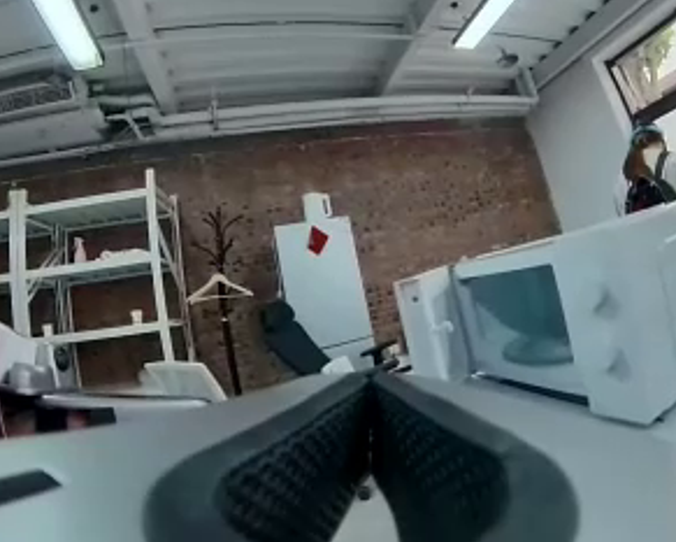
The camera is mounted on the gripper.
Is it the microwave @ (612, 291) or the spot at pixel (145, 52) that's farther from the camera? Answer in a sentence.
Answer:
That would be the spot at pixel (145, 52).
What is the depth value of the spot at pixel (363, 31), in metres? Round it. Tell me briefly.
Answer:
Roughly 2.2 meters.
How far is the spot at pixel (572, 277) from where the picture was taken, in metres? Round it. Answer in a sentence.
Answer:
The depth is 0.4 meters.
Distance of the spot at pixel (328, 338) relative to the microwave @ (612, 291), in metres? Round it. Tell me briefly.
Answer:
Looks like 2.1 meters.
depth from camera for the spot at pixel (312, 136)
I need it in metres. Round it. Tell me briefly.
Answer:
Roughly 3.1 meters from the viewpoint.
